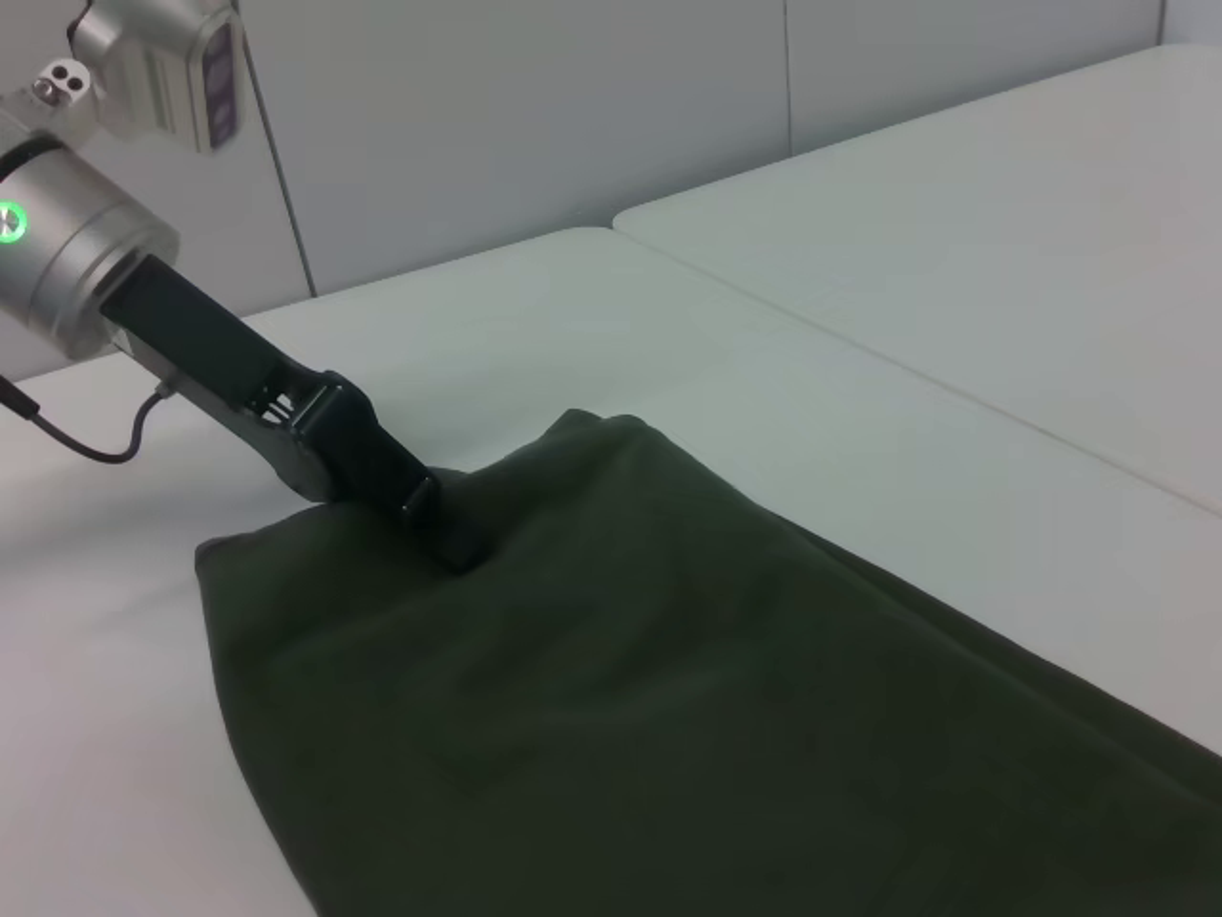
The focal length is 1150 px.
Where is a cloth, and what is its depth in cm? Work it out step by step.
Pixel: (676, 707)
Edge pixels: (214, 664), (1047, 664)
Size in pixels = 1047 - 214 = 833 px
Actual size ≈ 28.4 cm
Distance = focal length * actual size / size in pixels = 1150 * 28.4 / 833 = 39.2 cm
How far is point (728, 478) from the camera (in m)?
0.494
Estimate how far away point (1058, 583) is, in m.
0.404
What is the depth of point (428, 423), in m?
0.576
